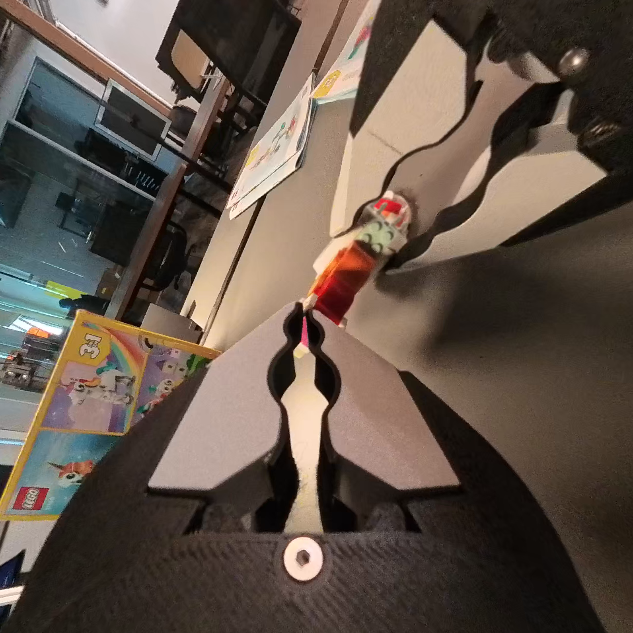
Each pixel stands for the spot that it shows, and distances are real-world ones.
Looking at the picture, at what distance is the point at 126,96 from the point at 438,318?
2.111 meters

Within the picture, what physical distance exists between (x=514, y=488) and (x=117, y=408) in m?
0.339

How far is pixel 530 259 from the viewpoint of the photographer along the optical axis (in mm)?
148

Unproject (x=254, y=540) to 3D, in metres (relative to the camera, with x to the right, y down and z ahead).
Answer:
(-0.010, 0.037, 0.049)

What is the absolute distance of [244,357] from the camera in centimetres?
9.8

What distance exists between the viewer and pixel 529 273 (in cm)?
14.7

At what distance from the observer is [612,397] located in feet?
0.360

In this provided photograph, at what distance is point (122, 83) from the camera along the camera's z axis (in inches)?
159.23

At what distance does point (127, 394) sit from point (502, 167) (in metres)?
0.340

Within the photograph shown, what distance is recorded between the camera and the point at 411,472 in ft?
0.215

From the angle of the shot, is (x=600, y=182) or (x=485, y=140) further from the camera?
(x=485, y=140)

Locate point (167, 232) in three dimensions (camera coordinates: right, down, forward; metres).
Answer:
(-1.289, -0.702, 2.786)

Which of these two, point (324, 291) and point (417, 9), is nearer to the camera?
point (417, 9)

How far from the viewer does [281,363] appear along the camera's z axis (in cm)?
9.9

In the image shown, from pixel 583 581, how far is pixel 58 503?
377 mm

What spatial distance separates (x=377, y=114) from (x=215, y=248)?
0.461 meters

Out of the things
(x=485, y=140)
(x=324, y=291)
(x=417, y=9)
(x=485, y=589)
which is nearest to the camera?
(x=485, y=589)

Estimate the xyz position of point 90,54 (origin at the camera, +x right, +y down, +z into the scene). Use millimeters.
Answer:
(-2558, -2923, 3793)

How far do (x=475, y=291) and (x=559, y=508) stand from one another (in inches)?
3.75

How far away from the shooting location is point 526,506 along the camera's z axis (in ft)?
0.196

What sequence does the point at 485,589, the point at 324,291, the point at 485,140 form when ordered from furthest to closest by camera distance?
the point at 485,140 → the point at 324,291 → the point at 485,589

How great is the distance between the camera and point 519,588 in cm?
4.5

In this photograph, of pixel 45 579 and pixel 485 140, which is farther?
pixel 485 140
